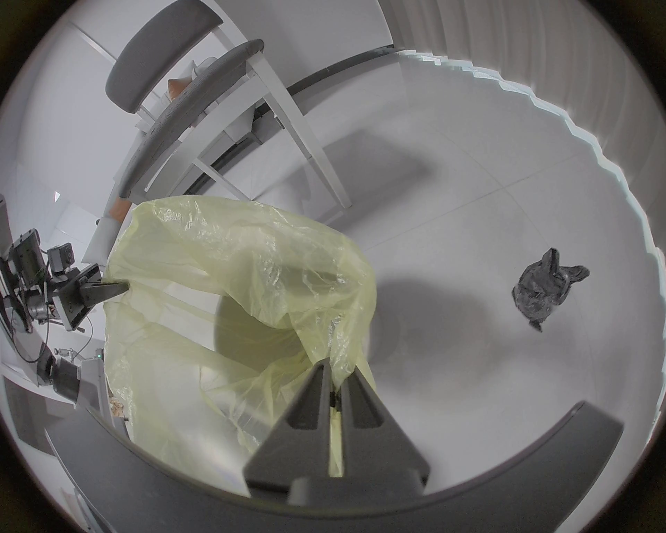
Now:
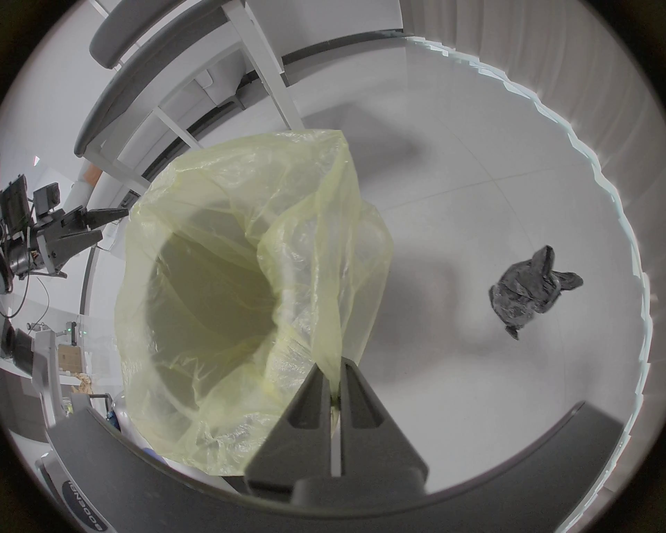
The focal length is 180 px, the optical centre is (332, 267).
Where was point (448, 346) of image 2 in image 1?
[480, 347]
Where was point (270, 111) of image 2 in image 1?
[288, 144]
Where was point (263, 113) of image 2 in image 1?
[281, 147]
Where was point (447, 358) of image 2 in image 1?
[481, 358]
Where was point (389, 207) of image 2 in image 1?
[412, 227]
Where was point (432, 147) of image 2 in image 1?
[443, 165]
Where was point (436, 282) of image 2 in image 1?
[464, 291]
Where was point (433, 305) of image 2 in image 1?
[463, 312]
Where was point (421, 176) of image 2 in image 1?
[438, 194]
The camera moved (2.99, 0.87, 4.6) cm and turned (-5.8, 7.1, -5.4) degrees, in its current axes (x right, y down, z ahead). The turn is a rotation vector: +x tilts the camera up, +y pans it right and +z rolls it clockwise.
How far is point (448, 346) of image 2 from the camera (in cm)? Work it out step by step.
Match in image 1: (480, 347)
Lens distortion: too large to triangulate
Depth: about 26.6 cm
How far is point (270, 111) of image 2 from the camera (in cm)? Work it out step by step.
Match in image 1: (288, 144)
Lens distortion: too large to triangulate
Depth: about 67.8 cm
